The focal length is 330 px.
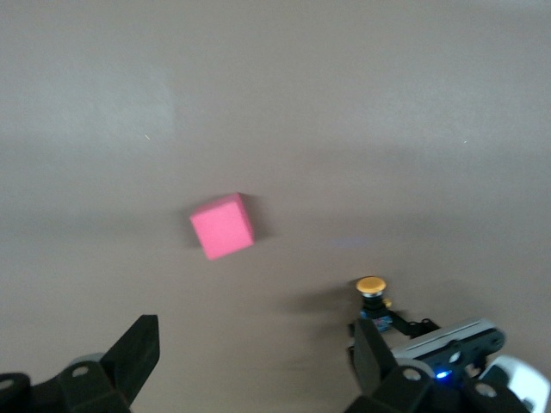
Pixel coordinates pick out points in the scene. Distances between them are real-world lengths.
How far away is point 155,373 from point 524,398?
1.557 feet

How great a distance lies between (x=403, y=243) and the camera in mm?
490

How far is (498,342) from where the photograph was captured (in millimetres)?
345

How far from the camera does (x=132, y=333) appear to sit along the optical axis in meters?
0.130

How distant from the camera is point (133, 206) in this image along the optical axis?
455mm

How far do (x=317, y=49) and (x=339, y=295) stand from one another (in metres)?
0.346

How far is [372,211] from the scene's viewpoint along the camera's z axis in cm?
47.6

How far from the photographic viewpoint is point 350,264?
1.617 ft

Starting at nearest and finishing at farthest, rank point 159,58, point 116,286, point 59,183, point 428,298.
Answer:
point 159,58, point 59,183, point 116,286, point 428,298

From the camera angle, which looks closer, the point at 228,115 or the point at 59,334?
the point at 228,115

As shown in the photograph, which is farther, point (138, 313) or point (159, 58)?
point (138, 313)

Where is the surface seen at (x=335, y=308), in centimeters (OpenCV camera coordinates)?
(8.7, 15.0, 50.8)

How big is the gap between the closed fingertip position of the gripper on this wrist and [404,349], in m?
0.246

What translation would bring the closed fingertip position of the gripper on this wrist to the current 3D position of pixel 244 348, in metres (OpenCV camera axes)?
(-0.042, 0.152, 0.349)

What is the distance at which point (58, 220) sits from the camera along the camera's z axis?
1.487 feet

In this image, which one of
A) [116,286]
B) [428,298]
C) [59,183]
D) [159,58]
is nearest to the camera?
[159,58]

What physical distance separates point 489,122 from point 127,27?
490mm

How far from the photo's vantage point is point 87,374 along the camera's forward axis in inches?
4.02

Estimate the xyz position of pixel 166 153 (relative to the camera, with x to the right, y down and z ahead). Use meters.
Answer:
(-0.148, -0.075, 0.442)

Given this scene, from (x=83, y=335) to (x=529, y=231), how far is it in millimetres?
687

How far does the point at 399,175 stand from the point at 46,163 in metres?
0.476

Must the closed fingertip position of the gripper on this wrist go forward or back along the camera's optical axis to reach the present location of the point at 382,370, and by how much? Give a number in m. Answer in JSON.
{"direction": "back", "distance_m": 0.051}

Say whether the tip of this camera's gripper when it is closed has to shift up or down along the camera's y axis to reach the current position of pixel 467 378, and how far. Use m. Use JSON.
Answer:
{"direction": "down", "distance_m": 0.100}

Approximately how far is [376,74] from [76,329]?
1.837ft

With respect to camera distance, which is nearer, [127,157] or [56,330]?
[127,157]

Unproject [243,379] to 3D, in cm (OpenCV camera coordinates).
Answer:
(-5.5, 26.7, 52.5)

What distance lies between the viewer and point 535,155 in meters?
0.472
